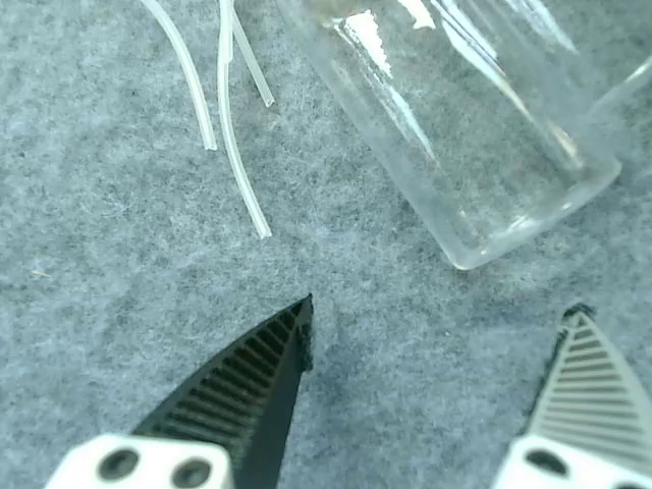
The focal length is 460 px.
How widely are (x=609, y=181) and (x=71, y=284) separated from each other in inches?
6.36

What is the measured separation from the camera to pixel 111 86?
14.6 centimetres

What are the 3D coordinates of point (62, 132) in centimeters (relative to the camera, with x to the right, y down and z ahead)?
(-8.3, -3.5, 14.7)

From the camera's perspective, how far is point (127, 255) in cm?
14.3

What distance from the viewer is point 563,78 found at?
0.430 ft

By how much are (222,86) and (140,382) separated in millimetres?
94

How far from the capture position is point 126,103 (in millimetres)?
145

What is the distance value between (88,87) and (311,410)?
122 mm

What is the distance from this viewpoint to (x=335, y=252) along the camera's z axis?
0.445 feet

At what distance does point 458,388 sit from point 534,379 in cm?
2.1

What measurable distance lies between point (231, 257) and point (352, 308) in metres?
0.039

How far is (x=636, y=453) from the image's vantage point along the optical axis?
0.074 meters

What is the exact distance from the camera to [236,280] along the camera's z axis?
0.138 metres

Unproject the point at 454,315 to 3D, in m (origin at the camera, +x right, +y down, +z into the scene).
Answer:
(0.037, 0.020, 0.131)

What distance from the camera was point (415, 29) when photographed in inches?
5.38

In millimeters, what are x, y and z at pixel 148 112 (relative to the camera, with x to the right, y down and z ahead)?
(-55, -41, 144)

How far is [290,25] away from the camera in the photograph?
0.141 metres

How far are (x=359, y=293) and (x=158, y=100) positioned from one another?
86 mm
